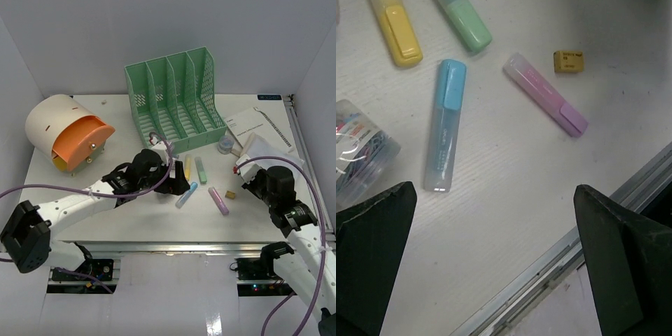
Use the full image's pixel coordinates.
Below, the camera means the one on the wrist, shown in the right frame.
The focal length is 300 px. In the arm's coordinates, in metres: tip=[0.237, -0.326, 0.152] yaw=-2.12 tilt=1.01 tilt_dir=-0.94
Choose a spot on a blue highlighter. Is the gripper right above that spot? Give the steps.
Blue highlighter: pixel (443, 124)
Going straight down, the gripper lands at: (423, 178)
Offset right in the image: about 0.014 m
Offset up in the image: about 0.047 m
Image right, in the arm's axes = (cos(yaw), sin(yaw)) = (cos(-2.12), sin(-2.12)) = (-0.522, -0.853)
Image up, in the arm's axes = (-sin(yaw), cos(yaw)) = (0.853, -0.522)
Move = offset right * image right + offset up * image up = 0.014 * (-0.522, -0.853) + 0.047 * (0.853, -0.522) = (0.033, -0.036) m
Goal = tip + move = (0.237, -0.326) + (0.033, -0.036) = (0.270, -0.362) m
Length of the move = sqrt(0.033^2 + (-0.036)^2) = 0.049 m
Lined up (within 0.02 m)? 0.049 >= 0.02, so no
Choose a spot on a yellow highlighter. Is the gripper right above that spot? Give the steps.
Yellow highlighter: pixel (392, 17)
Going straight down, the gripper lands at: (423, 178)
Offset right in the image: about -0.030 m
Offset up in the image: about 0.128 m
Image right, in the arm's axes = (cos(yaw), sin(yaw)) = (cos(-2.12), sin(-2.12)) = (-0.522, -0.853)
Image up, in the arm's axes = (-sin(yaw), cos(yaw)) = (0.853, -0.522)
Move = offset right * image right + offset up * image up = -0.030 * (-0.522, -0.853) + 0.128 * (0.853, -0.522) = (0.125, -0.041) m
Goal = tip + move = (0.237, -0.326) + (0.125, -0.041) = (0.362, -0.367) m
Length of the move = sqrt(0.125^2 + (-0.041)^2) = 0.132 m
Lined up (within 0.02 m)? 0.132 >= 0.02, so no
